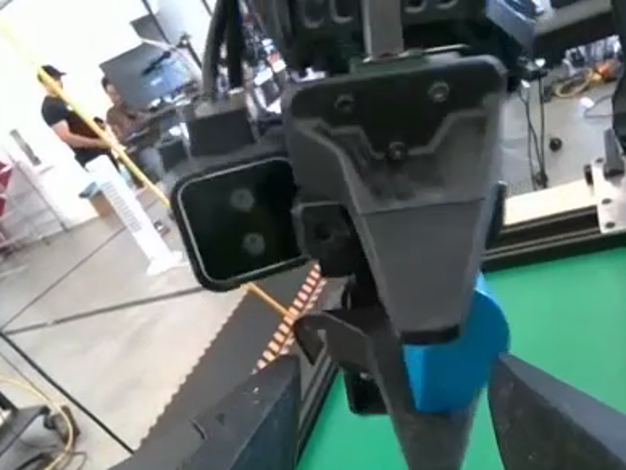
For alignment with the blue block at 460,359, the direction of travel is right.
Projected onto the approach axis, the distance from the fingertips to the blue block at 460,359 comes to 1.9 cm.
